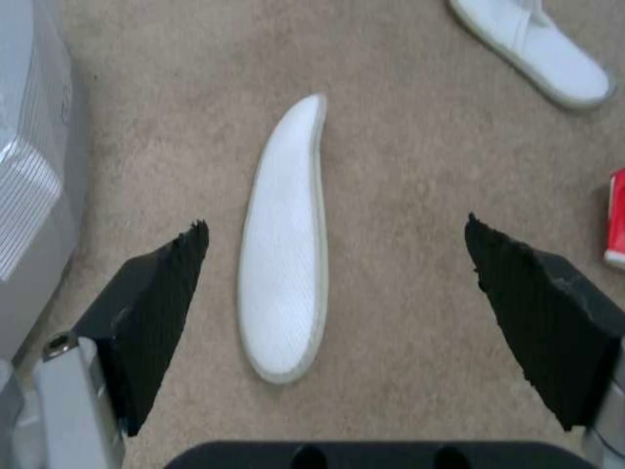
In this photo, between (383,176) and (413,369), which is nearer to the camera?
(413,369)

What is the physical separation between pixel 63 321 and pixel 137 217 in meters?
0.109

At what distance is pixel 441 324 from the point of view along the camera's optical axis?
12.63 inches

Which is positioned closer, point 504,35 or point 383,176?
point 383,176

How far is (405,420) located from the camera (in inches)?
11.45

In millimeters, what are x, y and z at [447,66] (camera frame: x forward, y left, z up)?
(451, -190, 180)

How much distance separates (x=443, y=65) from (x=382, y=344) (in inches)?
12.59

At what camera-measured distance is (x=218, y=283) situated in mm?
343

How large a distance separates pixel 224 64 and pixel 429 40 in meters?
0.305

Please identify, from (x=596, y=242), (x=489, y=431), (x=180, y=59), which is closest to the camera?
(x=489, y=431)

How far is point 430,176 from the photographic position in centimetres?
38.5

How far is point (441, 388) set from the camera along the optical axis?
29.9 cm

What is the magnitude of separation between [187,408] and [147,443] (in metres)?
0.040

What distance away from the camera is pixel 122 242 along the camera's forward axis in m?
0.361

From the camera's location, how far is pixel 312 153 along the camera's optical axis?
1.131 feet

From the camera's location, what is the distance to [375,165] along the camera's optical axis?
0.393 metres

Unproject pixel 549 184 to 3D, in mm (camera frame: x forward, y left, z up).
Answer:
(376, -280, 45)

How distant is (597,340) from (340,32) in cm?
48.3

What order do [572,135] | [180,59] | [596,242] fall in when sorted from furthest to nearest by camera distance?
[180,59] > [572,135] > [596,242]

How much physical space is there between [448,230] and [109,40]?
538 millimetres

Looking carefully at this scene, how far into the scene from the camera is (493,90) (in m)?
0.432

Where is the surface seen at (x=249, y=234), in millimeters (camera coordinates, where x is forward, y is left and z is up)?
(340, 69, 1)

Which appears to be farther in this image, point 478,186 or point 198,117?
point 198,117
